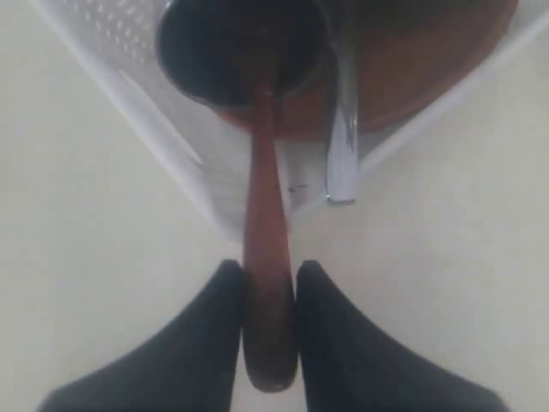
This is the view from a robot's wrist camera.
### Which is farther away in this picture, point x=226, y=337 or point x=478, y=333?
point x=478, y=333

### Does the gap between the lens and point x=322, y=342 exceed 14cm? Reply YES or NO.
NO.

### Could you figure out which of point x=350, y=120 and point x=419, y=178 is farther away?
point x=419, y=178

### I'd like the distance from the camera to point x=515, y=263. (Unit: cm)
21.6

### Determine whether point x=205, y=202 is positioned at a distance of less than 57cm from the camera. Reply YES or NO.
YES.

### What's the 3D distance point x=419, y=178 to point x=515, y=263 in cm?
6.3

